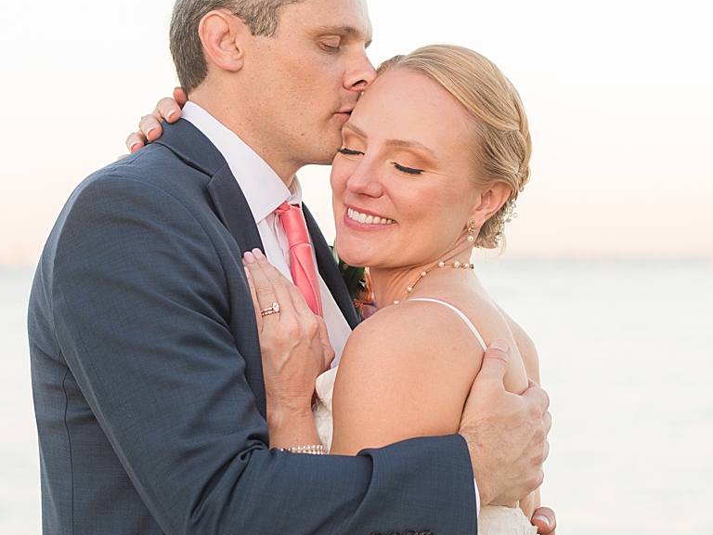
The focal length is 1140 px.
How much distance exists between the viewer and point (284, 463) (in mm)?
2037

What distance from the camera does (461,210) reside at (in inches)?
101

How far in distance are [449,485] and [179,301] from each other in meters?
0.61

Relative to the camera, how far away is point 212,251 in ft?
7.49

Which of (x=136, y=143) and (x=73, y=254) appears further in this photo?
(x=136, y=143)

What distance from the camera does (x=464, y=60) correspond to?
2.52 m

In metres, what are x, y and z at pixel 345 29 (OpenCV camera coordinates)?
(-0.03, -0.58, 2.77)

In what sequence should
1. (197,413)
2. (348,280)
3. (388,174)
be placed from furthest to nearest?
(348,280) > (388,174) > (197,413)

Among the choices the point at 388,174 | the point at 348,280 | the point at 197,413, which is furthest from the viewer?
the point at 348,280

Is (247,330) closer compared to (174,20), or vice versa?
(247,330)

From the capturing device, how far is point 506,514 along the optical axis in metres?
2.48

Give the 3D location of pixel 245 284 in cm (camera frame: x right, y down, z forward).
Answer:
(-22, 3, 234)

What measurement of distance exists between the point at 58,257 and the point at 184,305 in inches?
10.9

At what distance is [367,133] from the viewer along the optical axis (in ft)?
8.39

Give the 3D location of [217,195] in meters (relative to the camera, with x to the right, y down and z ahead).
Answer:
(-0.30, -0.16, 2.51)

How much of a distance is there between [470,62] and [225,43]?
0.60m

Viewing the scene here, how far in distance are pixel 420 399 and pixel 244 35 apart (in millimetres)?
1024

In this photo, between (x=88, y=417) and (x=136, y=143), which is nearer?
(x=88, y=417)

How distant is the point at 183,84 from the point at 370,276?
2.22 ft

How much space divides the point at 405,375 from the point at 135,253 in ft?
1.85

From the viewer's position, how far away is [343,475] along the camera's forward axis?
2.04 m

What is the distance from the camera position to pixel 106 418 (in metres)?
2.12

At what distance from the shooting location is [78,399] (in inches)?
91.6
